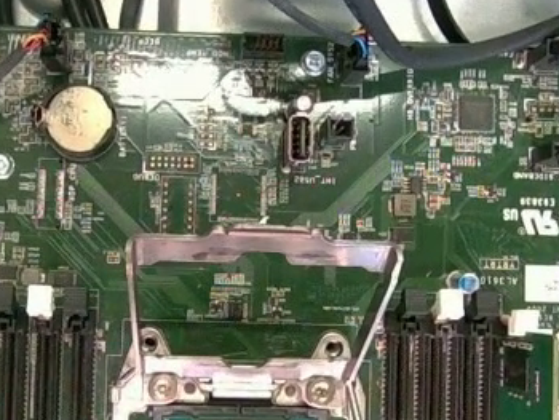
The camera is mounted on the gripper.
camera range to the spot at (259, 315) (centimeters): 19.2
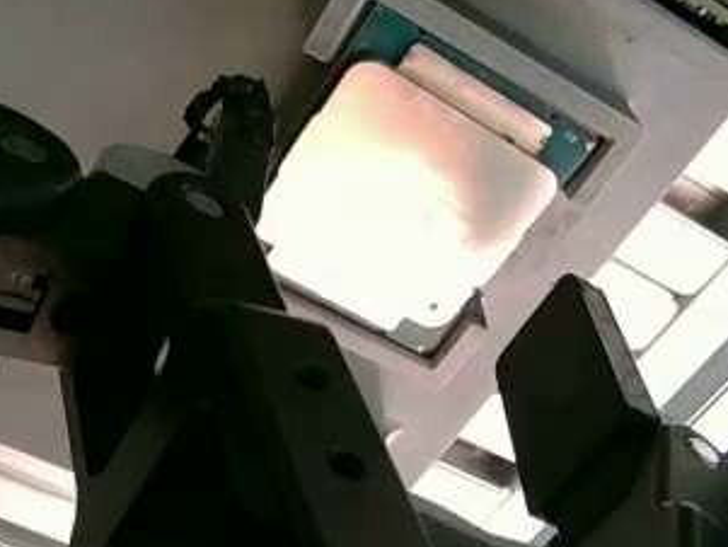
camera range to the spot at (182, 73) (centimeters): 16.9
